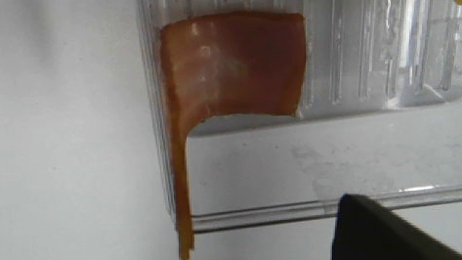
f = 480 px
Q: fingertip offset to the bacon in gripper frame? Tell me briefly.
Move 1 inch right, 1 inch up and 3 inches forward.

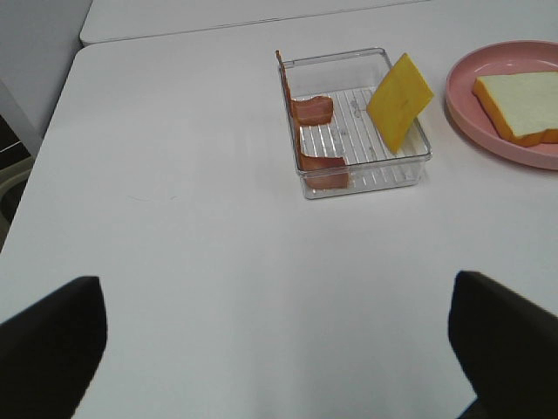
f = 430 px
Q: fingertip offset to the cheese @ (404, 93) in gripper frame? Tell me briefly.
Move 6 inches right, 0 inches up and 15 inches forward.

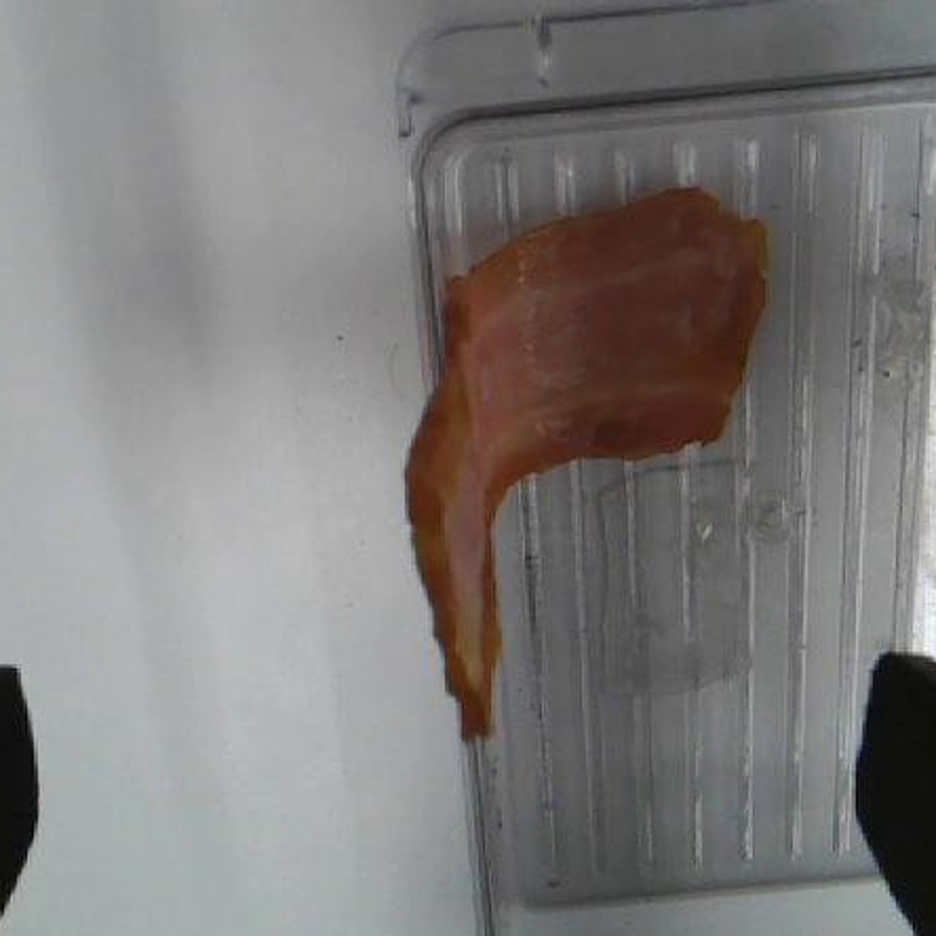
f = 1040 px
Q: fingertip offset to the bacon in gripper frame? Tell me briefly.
Move 1 inch right, 1 inch up and 4 inches forward.

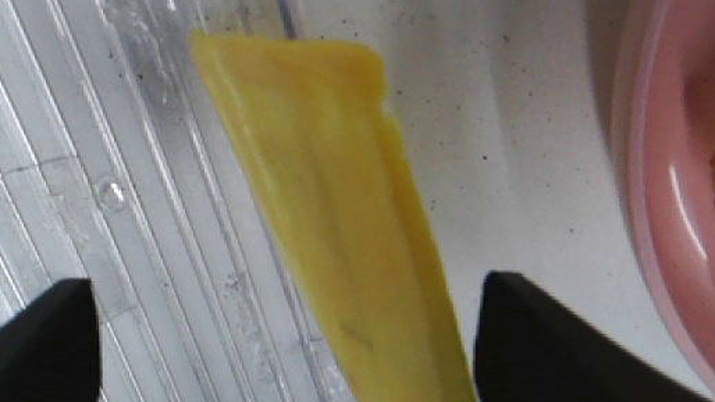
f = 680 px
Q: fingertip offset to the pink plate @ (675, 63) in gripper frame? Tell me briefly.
Move 3 inches right, 1 inch up and 2 inches forward.

